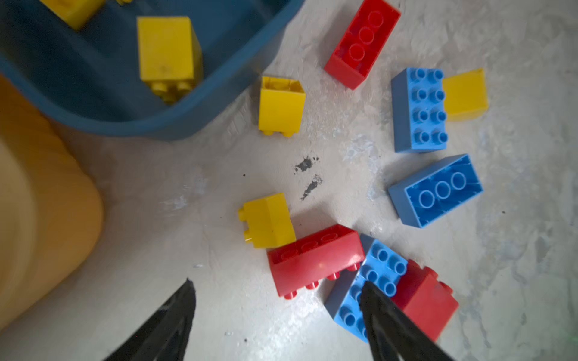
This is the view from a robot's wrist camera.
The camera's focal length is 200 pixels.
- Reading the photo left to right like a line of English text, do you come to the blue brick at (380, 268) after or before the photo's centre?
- after
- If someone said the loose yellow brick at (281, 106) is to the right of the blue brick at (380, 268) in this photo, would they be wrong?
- yes
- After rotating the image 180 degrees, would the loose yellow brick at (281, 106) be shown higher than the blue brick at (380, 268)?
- no
